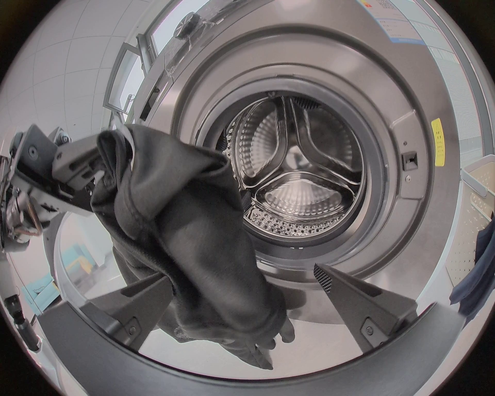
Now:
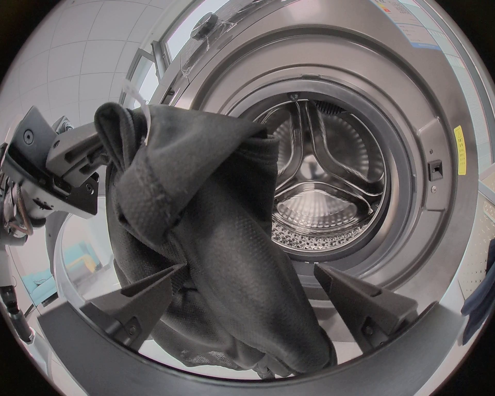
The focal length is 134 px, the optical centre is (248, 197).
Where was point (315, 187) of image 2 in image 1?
[301, 177]
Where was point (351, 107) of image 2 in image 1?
[324, 103]
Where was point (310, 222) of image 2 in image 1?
[297, 210]
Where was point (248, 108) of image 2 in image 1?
[228, 106]
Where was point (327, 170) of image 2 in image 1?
[312, 160]
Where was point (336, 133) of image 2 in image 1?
[321, 124]
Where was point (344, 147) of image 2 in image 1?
[329, 137]
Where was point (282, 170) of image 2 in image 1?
[269, 160]
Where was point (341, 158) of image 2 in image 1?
[326, 148]
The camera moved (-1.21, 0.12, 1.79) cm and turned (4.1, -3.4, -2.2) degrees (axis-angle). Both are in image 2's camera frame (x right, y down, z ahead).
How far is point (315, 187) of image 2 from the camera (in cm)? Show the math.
Same point in image 1: (301, 177)
Lens distortion: small
With the camera's turn undone = (301, 177) rotated by (-4.1, 3.4, 2.2) degrees = (311, 189)
Parallax in x = 311 - 315 = -4 px, too small to triangulate
Depth ≈ 42.1 cm
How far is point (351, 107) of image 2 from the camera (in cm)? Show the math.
Same point in image 1: (324, 103)
Lens distortion: too large to triangulate
Depth ≈ 9.8 cm
